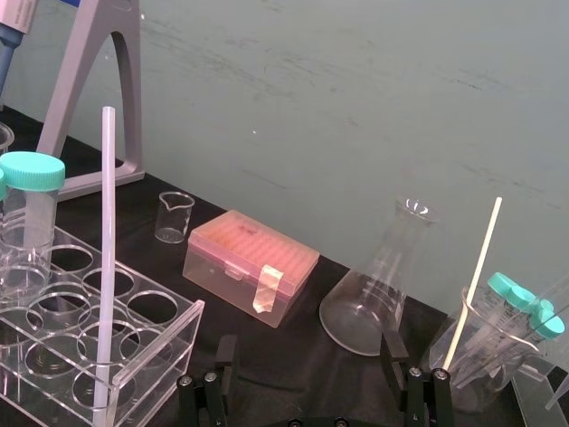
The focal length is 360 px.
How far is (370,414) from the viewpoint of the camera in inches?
11.45

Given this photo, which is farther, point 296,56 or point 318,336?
point 296,56

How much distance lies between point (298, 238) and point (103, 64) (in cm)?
59.7

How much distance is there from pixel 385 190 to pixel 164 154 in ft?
1.69

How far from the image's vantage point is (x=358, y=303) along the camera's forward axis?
34.3 cm

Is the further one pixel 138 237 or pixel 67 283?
pixel 138 237

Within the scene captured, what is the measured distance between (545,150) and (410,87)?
25.1 cm

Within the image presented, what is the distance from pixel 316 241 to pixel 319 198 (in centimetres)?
9.9

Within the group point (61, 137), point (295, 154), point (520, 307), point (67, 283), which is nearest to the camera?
point (67, 283)

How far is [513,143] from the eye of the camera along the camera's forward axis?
1.985ft

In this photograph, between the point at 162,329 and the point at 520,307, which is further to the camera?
the point at 520,307

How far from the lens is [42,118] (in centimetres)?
94.3

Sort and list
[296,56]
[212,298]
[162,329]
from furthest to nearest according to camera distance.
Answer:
[296,56]
[212,298]
[162,329]

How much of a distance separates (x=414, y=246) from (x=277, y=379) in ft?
0.55

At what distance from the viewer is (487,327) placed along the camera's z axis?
0.928 feet

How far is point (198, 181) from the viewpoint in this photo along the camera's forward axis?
838 mm

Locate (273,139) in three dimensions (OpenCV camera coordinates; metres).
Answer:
(-0.023, -0.153, 0.743)

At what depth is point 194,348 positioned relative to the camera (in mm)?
294

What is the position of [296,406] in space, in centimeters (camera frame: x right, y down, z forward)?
(0.9, 15.2, 27.6)

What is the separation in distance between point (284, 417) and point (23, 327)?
185 mm

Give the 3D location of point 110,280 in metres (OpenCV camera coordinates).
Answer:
(-0.091, 0.035, 0.187)

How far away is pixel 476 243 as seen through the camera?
673mm

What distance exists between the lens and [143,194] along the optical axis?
1.609 ft
